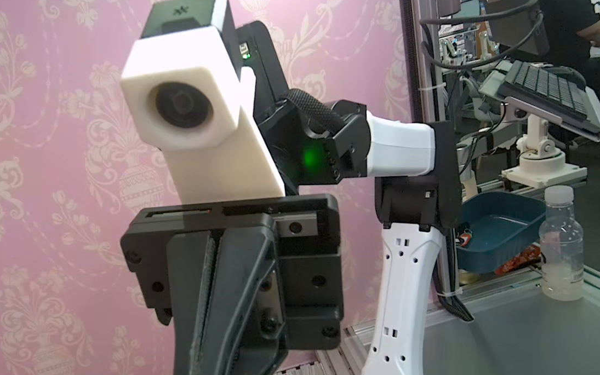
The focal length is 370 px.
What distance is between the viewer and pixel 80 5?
0.559m

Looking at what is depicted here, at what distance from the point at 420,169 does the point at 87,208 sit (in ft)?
1.815

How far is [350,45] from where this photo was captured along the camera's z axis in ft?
2.216

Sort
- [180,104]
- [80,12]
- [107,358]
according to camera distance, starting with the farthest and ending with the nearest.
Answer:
[107,358], [80,12], [180,104]

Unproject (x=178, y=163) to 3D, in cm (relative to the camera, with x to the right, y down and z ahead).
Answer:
(-5.5, -1.0, 15.8)

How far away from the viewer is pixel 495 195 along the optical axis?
99.0 cm

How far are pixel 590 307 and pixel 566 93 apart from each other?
1.177 ft

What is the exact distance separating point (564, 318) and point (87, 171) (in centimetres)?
88.7

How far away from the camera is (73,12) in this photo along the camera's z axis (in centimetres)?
55.9

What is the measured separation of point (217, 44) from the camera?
0.388 ft

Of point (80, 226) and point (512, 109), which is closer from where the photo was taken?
point (80, 226)

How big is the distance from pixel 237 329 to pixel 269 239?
3.6 centimetres

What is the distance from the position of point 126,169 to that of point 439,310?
2.219ft

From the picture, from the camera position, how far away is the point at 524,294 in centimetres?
80.2

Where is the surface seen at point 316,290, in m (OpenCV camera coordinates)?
(0.006, 0.046, 0.175)

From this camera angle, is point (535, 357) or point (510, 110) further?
point (510, 110)

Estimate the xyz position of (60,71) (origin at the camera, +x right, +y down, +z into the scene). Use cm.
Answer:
(-39.8, -17.9, 57.1)

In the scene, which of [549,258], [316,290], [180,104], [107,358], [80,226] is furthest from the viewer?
[549,258]

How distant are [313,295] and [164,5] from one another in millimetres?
130

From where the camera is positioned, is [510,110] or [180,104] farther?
[510,110]

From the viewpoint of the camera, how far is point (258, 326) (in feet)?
0.512

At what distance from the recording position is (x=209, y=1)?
12.9cm

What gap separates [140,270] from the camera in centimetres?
16.7
